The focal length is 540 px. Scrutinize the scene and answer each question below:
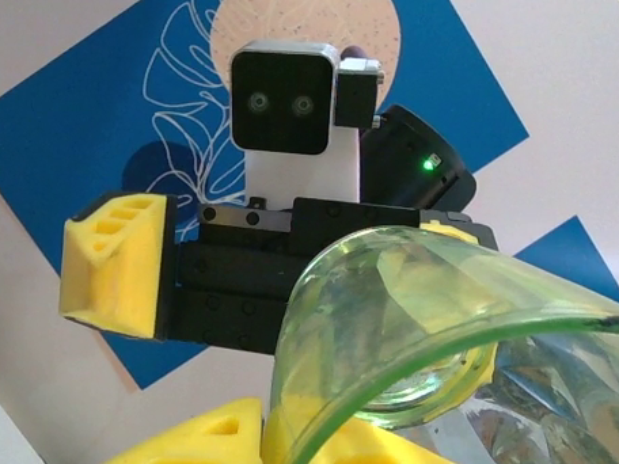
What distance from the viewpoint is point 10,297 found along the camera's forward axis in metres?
0.668

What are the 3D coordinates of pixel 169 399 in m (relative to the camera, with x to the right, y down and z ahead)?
(-0.191, 0.227, 0.709)

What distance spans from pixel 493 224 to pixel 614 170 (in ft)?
0.562

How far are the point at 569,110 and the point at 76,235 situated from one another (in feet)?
2.276

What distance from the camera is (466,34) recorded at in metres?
0.682

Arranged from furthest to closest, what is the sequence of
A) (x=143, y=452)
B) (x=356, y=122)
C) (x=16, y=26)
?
1. (x=16, y=26)
2. (x=356, y=122)
3. (x=143, y=452)

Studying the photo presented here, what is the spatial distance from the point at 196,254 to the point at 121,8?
1.757 feet

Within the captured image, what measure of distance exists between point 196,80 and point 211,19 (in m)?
0.077

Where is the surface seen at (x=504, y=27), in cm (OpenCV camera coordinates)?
(24.3, -25.6, 68.6)

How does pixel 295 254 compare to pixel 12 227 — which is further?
pixel 12 227

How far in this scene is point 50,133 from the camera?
651 millimetres

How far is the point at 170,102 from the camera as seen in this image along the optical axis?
66.2 cm

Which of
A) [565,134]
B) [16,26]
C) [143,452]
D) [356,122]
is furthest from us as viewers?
[565,134]

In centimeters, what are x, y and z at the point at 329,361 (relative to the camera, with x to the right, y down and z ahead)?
(0.3, 1.8, 7.5)

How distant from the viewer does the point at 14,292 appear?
66.8 centimetres

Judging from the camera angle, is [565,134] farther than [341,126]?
Yes

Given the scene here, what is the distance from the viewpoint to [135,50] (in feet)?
2.135

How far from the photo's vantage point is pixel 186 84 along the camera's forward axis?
66.1 cm

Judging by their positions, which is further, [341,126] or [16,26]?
[16,26]

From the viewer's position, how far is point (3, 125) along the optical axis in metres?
0.642

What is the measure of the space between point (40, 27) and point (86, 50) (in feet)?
0.207

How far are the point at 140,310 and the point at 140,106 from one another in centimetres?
52.5

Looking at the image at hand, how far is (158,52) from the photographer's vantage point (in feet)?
2.143
